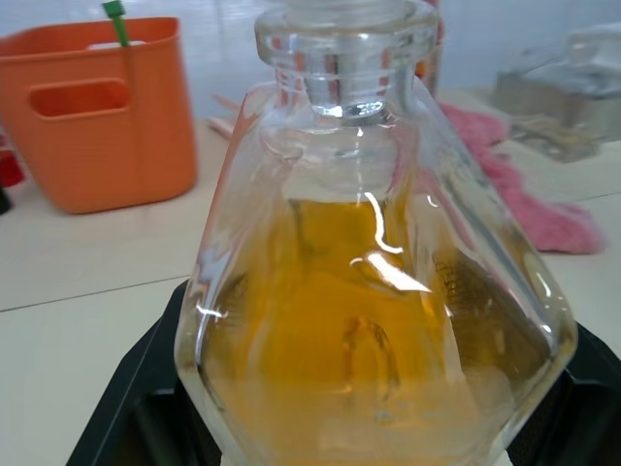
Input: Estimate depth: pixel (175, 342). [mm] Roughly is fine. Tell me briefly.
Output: I'd estimate 68 mm.
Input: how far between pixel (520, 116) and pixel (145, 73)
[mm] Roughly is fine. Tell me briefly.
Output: About 450 mm apart.
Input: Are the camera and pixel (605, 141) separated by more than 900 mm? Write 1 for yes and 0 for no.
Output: 0
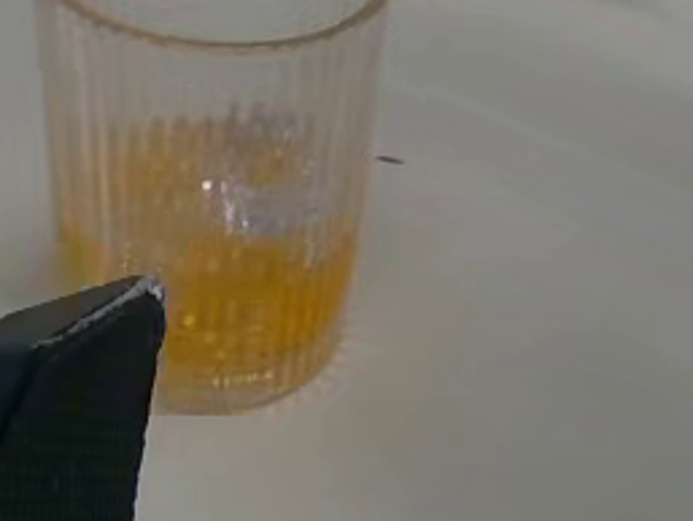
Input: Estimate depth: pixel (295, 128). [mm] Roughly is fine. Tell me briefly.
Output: I'd estimate 196 mm.
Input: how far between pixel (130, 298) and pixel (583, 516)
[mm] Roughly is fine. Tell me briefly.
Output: About 160 mm apart.
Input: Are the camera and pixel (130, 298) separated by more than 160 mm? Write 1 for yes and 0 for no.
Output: 0
